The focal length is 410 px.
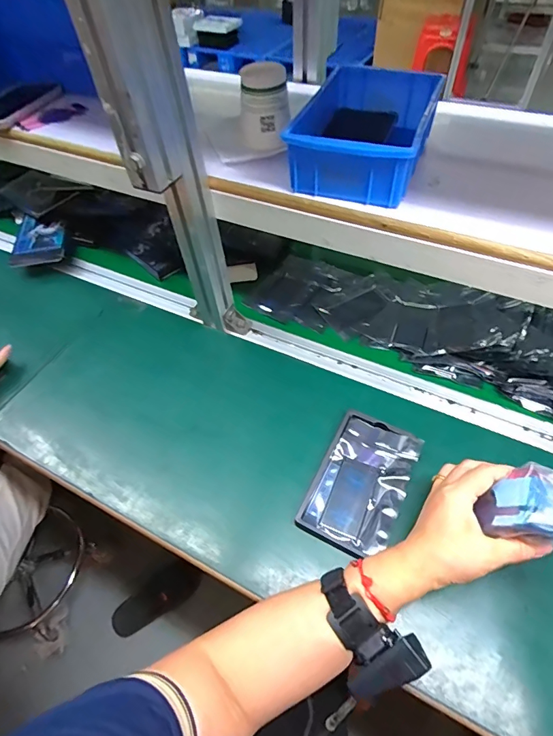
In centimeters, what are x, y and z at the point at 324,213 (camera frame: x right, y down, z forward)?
(5.2, -16.7, 43.9)

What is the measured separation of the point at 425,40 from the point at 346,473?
2.442 m

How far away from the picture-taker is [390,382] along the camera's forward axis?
1.874 ft

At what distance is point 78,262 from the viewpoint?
2.462 ft

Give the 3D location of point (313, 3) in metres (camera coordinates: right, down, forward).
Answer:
(0.050, -0.496, 0.555)

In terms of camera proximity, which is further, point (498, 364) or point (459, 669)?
point (498, 364)

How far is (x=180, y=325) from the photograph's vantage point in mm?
648

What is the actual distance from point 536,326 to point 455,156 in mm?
247

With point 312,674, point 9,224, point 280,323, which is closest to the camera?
point 312,674

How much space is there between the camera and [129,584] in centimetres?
124.0

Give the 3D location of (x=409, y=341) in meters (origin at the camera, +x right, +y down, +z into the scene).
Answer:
(0.194, -0.038, 0.597)

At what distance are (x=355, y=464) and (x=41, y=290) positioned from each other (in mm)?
634

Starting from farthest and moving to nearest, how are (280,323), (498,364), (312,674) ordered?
(280,323), (498,364), (312,674)

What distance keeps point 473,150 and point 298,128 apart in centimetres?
23.3

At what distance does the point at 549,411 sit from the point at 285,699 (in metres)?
0.449

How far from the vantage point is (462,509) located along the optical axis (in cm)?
35.8

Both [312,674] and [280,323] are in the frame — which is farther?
[280,323]

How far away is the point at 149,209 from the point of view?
0.734 metres

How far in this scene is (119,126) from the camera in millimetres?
375

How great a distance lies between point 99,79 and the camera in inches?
13.59

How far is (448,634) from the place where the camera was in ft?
1.289

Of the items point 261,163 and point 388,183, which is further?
point 261,163

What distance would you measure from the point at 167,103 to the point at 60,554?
1.060 metres
